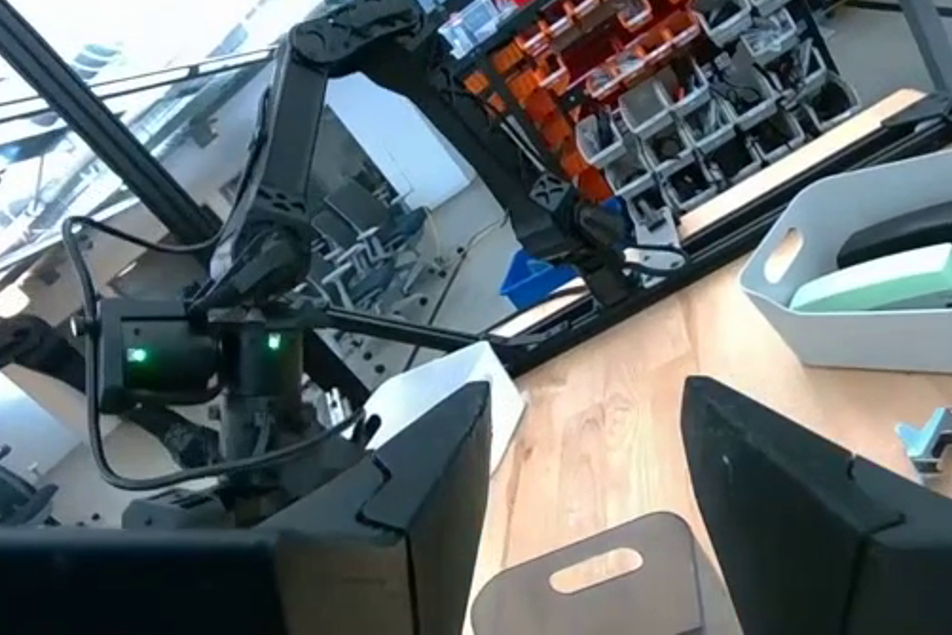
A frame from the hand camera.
1. What's the left-right separation from the fingertips to the mint-green stapler?
Probably 22.2 centimeters right.
2. Must the jaws be moved left so they line up with the silvery stapler remover? Answer yes or no.
No.
3. In the wrist camera, up or down from the end effector centerline, how far is the silvery stapler remover?
13.0 centimeters down.
